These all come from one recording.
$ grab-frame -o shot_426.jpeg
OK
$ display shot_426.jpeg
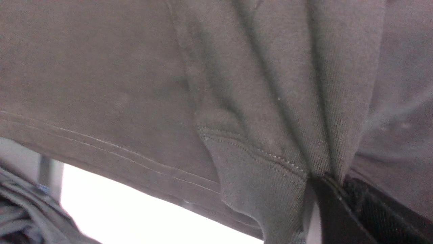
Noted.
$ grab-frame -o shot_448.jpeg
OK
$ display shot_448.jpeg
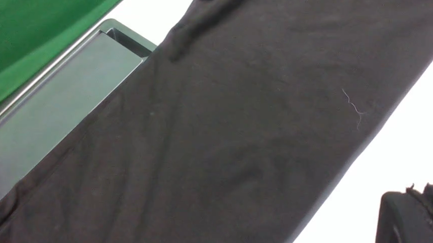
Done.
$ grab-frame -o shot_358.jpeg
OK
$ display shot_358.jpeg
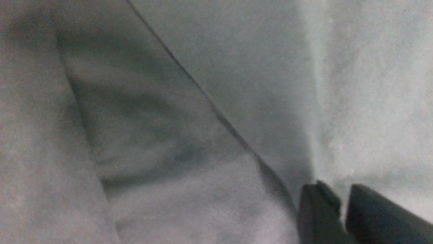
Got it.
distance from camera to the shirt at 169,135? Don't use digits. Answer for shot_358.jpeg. fourteen centimetres
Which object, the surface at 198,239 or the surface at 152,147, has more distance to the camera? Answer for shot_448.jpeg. the surface at 152,147
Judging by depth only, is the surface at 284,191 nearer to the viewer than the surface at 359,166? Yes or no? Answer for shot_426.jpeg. yes
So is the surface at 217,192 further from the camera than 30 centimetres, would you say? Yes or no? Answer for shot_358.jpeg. no
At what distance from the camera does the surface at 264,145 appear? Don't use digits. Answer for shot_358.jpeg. fifteen centimetres
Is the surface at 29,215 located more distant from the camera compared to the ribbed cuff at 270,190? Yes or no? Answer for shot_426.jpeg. yes
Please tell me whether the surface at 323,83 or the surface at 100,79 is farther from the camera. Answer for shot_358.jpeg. the surface at 323,83
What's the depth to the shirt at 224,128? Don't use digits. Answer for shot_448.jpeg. forty-three centimetres
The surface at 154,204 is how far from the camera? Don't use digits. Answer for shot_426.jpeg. twenty-three centimetres
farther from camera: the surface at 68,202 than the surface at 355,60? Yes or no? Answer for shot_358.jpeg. no
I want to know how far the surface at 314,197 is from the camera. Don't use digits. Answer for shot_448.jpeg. thirty-seven centimetres
